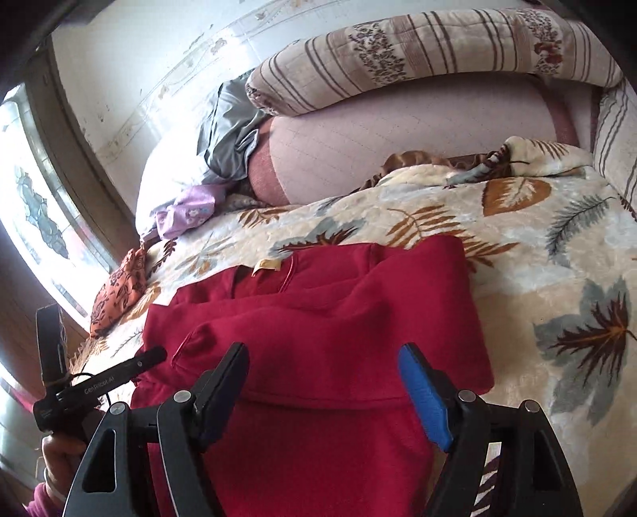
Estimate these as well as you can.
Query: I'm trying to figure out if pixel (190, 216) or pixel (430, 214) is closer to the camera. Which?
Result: Pixel (430, 214).
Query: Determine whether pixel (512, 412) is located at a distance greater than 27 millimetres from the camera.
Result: Yes.
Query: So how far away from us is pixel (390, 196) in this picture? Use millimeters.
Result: 368 millimetres.
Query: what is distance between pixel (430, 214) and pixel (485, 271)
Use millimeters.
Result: 128 millimetres.
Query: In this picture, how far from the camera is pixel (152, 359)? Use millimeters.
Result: 198 millimetres.
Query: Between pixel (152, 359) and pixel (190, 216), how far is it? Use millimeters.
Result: 413 millimetres.
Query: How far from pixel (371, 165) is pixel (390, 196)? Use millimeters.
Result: 101 millimetres.
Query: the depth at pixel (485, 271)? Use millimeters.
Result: 207 millimetres.
